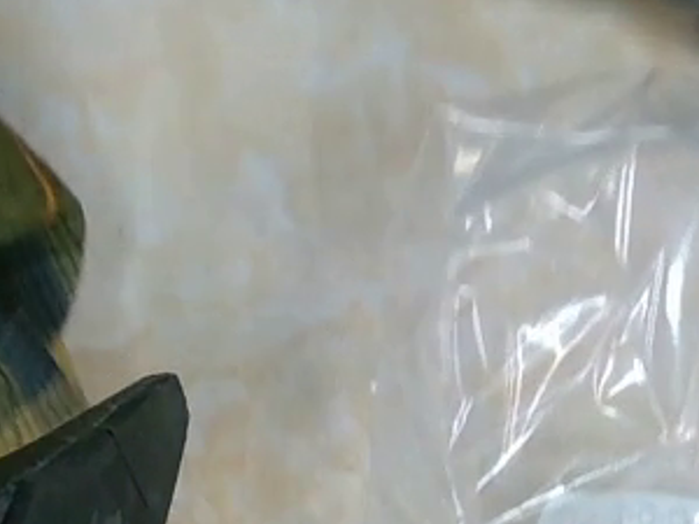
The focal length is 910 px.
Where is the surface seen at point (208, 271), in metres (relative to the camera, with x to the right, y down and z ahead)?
(-0.044, 0.003, 0.296)

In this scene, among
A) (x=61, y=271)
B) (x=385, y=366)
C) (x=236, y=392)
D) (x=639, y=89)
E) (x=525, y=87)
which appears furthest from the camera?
(x=639, y=89)

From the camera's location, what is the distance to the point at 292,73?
31.8cm

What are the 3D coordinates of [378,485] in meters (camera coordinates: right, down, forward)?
(0.010, 0.076, 0.308)

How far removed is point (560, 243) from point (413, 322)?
0.074 metres

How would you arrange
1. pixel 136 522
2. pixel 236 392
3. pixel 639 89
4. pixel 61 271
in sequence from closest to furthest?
pixel 136 522
pixel 61 271
pixel 236 392
pixel 639 89

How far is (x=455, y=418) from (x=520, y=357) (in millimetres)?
37

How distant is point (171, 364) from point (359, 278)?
7.1cm

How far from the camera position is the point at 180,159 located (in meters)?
0.298

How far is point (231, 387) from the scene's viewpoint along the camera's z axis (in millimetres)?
293

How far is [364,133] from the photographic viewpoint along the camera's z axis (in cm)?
32.6

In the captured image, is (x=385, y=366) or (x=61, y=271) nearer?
(x=61, y=271)

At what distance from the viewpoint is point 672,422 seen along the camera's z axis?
14.33 inches

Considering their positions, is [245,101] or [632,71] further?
[632,71]

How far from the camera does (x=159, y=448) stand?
5.52 inches

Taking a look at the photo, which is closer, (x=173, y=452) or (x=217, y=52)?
(x=173, y=452)

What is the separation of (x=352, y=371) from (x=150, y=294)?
0.072 m

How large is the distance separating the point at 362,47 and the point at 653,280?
0.154 m

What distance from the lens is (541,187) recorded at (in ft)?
1.163

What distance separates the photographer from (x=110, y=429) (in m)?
0.123

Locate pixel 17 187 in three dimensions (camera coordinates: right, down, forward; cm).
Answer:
(-7.3, -1.6, 21.0)

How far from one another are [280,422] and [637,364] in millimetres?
153

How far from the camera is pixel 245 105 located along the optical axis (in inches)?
12.18
